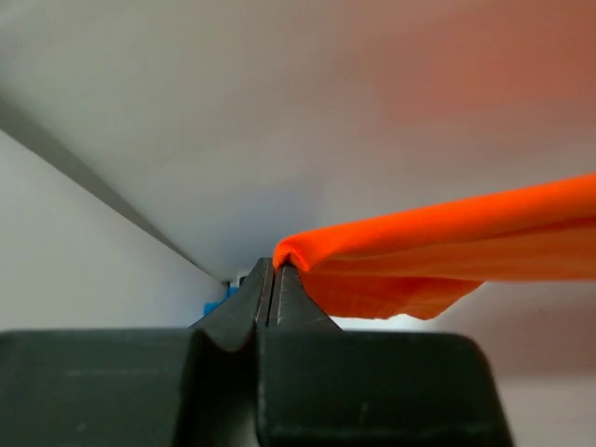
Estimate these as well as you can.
Is the gap between the camera and the surface at (507, 89) smaller than 20 cm? Yes or no?
Answer:
No
Is the gap between the camera and the surface at (538, 69) smaller than 20 cm? Yes or no?
Answer:
No
Is the gap between the camera and the surface at (550, 152) smaller than 110 cm? Yes or no?
Answer:
Yes
Is the gap between the camera and the surface at (467, 110) smaller than 80 cm? Yes or no?
Answer:
Yes
Is the gap between the camera and the surface at (29, 292) smaller than 70 cm? Yes or no?
Answer:
Yes
Is the gap between the camera and the surface at (564, 99) smaller than 30 cm? Yes or no?
Answer:
No
